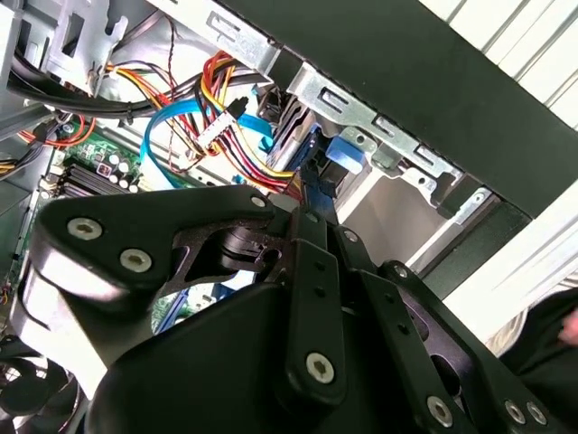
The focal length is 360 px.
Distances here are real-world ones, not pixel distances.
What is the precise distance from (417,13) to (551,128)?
7.2 centimetres

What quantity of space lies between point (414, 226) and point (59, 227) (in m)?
0.190

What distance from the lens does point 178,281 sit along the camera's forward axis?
9.8cm

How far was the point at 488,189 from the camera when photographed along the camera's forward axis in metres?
0.159

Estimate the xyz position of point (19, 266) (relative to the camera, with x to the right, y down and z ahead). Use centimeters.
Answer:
(-28.5, 5.4, 37.5)

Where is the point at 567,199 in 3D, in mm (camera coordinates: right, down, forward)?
(278, -16, 351)

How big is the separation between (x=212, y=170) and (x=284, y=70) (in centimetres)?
20.6

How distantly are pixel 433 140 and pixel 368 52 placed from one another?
4.3cm

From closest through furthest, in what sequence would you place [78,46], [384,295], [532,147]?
[384,295] → [532,147] → [78,46]

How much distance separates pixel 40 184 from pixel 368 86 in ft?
0.986

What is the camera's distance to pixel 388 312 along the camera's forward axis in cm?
8.8

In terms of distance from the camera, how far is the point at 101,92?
0.295m

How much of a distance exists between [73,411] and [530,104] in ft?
1.431

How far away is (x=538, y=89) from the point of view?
0.999 ft

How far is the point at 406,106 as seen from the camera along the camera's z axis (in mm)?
135

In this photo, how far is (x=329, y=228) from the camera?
133 millimetres

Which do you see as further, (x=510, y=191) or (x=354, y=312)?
(x=510, y=191)

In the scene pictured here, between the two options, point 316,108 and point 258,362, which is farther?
point 316,108

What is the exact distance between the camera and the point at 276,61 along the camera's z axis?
132mm

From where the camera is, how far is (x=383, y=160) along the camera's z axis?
17.1cm

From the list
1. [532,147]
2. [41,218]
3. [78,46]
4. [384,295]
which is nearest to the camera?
[41,218]

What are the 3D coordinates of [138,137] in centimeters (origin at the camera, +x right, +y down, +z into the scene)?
(-13.2, -6.8, 31.4)

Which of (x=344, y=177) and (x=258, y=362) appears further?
(x=344, y=177)
